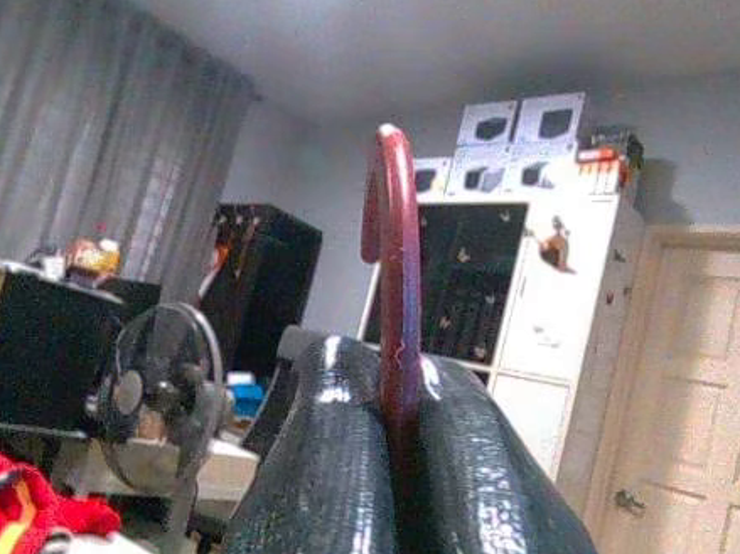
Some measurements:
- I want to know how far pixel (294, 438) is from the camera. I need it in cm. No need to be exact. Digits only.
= 7
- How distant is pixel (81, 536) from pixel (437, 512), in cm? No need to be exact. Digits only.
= 96
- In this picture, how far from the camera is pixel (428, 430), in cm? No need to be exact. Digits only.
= 7
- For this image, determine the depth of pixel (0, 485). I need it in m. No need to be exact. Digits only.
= 0.80
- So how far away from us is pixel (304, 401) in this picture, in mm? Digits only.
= 76
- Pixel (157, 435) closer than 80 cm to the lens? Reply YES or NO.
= NO
